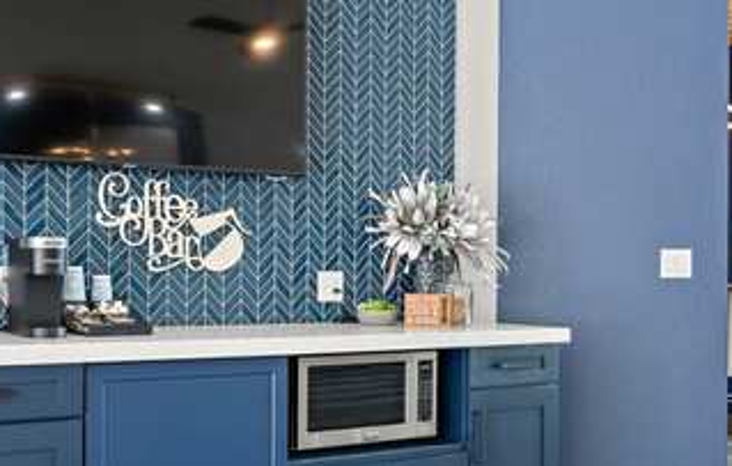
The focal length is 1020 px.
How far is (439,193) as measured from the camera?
12.9 feet

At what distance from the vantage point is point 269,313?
3769 mm

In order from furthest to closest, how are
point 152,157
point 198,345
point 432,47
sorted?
point 432,47, point 152,157, point 198,345

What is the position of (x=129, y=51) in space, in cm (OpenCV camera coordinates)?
(-79, -60, 339)

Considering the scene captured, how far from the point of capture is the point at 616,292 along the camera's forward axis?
14.3ft

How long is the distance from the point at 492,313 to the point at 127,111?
179 cm

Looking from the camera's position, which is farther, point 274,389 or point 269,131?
point 269,131

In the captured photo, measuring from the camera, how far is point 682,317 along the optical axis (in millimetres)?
4321

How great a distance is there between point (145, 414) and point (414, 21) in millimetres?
2085

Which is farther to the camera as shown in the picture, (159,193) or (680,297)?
(680,297)

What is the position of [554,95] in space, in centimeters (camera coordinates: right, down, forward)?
(78, -57, 442)

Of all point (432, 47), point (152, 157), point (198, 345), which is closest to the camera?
point (198, 345)

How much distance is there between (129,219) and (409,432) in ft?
3.93

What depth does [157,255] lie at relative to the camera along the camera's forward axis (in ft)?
11.5

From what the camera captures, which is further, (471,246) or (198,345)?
(471,246)

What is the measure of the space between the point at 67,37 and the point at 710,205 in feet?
8.63

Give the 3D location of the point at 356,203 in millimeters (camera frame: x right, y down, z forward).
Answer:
(-40, -114, 4015)

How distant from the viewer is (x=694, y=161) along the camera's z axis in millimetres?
4339

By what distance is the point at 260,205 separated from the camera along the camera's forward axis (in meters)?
3.77

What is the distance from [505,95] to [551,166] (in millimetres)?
357

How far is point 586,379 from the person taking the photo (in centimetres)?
436

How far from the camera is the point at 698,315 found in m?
4.32

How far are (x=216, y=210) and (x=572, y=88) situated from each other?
1.66 m
